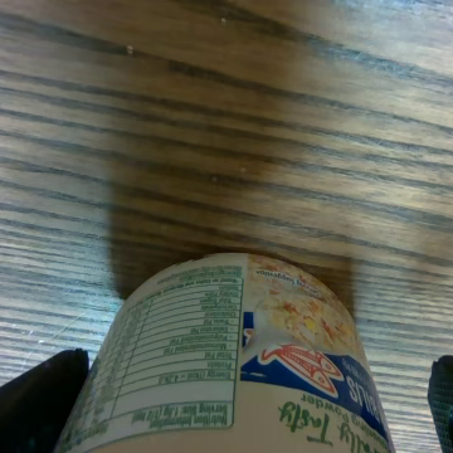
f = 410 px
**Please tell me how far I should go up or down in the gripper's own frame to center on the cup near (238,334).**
Just 23 mm up.

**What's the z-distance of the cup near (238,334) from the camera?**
About 73 mm.

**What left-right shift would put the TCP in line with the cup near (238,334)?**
Roughly 4 mm left for the cup near (238,334).

